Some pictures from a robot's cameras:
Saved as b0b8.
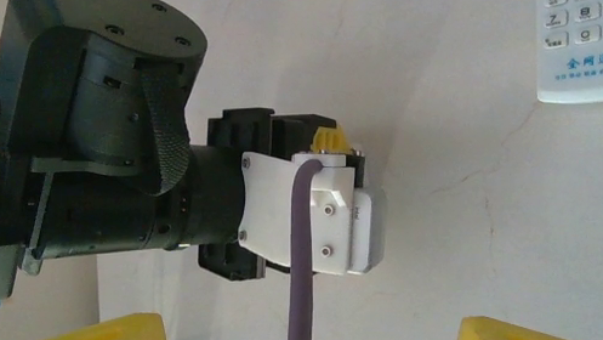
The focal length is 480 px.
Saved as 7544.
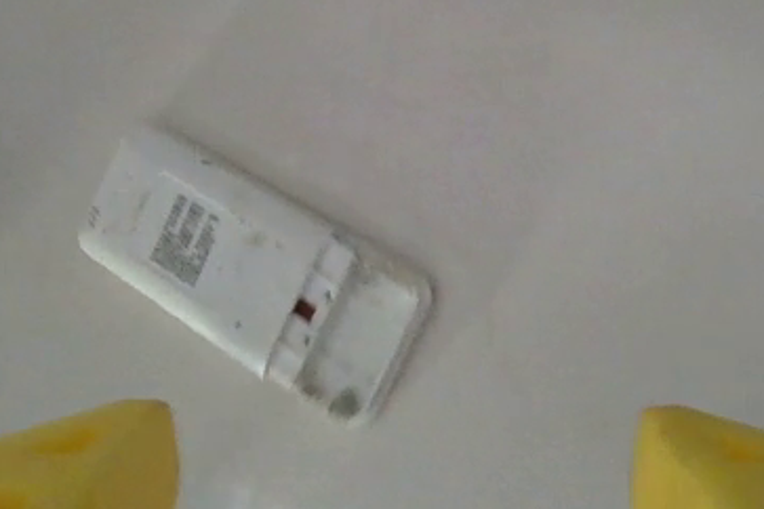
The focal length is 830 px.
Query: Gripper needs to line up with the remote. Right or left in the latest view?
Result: left
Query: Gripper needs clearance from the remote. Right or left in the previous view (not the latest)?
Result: left
